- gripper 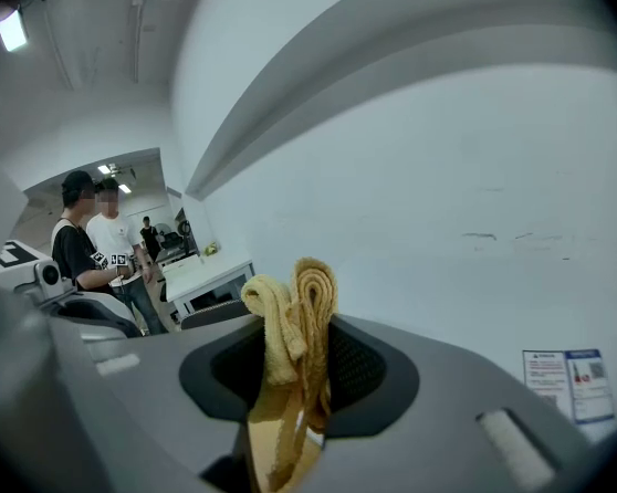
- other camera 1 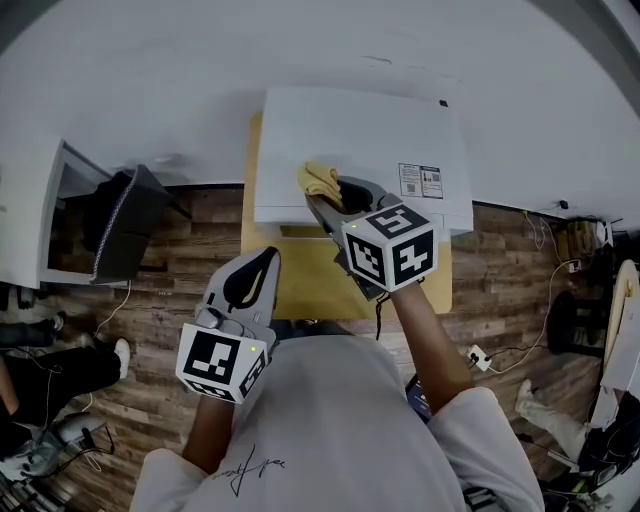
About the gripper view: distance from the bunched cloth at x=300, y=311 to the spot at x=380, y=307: 53 cm.
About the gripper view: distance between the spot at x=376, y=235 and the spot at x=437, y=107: 35 cm.
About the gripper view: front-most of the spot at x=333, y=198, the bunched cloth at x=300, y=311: The bunched cloth at x=300, y=311.
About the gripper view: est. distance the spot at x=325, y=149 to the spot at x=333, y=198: 15 cm.
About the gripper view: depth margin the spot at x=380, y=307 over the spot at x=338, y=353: 44 cm.
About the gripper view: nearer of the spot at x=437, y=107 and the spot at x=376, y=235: The spot at x=437, y=107.
